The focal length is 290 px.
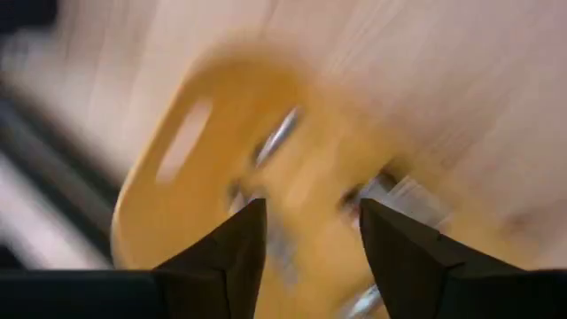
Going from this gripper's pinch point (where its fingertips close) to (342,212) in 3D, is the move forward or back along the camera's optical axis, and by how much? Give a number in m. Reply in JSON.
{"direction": "forward", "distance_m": 0.081}

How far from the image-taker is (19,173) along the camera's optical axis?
356 mm

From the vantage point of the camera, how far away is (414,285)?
0.224 feet

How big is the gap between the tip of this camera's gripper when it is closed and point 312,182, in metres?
0.09

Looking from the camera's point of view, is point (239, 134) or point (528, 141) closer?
point (528, 141)

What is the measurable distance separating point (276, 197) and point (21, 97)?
1.096 feet

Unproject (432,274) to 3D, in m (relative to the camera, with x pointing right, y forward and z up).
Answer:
(0.032, 0.061, -0.024)

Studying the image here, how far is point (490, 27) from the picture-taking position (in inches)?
5.62

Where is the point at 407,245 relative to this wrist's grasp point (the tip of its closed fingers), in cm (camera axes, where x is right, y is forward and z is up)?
(2.0, -3.9, -0.1)

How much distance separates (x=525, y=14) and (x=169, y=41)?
228 millimetres

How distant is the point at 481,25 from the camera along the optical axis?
144 millimetres

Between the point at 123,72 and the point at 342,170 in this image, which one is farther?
the point at 123,72

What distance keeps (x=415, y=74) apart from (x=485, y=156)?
58mm

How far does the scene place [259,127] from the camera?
0.20 m

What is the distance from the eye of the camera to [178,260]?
62 millimetres

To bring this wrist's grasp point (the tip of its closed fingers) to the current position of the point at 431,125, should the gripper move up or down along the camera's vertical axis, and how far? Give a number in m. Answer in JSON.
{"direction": "up", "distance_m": 0.040}

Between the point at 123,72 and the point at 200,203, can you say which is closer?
the point at 200,203

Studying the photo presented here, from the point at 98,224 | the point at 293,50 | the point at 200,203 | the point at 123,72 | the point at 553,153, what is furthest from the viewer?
the point at 98,224

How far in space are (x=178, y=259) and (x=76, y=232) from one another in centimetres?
35.1

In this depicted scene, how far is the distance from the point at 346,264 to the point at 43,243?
405 mm

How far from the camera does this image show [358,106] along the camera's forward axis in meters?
0.18

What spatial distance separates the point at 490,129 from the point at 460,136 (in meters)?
0.01

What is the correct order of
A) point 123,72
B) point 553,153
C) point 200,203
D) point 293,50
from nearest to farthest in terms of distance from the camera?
point 553,153 → point 293,50 → point 200,203 → point 123,72

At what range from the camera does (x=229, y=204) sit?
0.23 metres

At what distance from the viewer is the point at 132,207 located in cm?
16.7

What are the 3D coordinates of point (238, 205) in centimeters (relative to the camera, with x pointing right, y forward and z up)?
(-3.7, 22.3, -3.3)

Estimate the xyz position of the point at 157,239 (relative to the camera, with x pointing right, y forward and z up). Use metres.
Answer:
(-0.083, 0.184, -0.050)
